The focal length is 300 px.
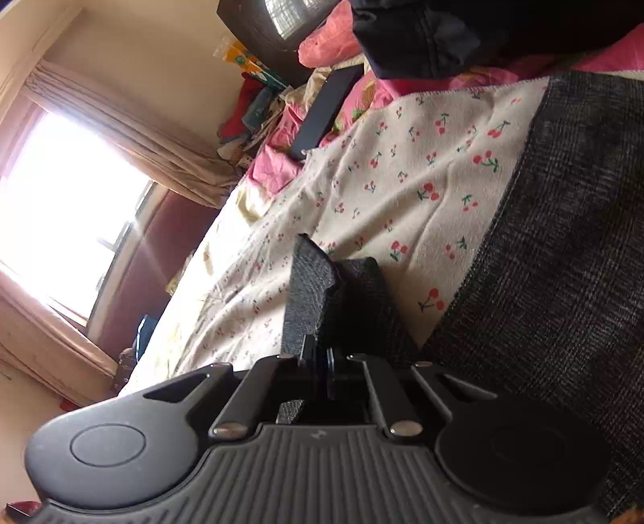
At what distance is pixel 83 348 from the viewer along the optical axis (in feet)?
5.485

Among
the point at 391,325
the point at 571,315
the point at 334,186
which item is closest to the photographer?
the point at 571,315

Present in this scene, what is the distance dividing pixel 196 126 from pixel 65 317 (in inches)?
72.44

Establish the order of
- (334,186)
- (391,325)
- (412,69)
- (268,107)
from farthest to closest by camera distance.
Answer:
1. (268,107)
2. (334,186)
3. (412,69)
4. (391,325)

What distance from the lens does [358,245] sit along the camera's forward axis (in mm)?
246

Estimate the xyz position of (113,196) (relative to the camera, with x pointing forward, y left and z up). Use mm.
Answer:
(1895, 1592, 566)

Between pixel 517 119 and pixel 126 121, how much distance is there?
2.218 m

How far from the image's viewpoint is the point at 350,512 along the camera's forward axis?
1.31 inches

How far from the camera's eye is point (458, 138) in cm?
20.7

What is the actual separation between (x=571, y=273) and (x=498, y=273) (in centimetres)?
4.1

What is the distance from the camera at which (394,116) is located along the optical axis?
277 millimetres

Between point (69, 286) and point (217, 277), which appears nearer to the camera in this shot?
point (217, 277)

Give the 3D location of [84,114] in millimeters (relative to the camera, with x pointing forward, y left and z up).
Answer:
(1407, 1634, 1084)

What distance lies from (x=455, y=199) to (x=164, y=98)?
2237mm

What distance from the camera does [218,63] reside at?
153.5 cm

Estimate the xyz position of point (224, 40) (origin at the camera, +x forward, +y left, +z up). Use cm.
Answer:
(113.3, 46.7, 115.4)

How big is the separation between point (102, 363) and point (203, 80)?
85.21 inches

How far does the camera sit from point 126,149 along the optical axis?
1616 mm

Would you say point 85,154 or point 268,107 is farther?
point 85,154

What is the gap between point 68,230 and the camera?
1.793 meters

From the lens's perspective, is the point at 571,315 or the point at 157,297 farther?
the point at 157,297

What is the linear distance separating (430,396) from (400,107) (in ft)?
0.926

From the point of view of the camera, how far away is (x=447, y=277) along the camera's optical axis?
0.162m
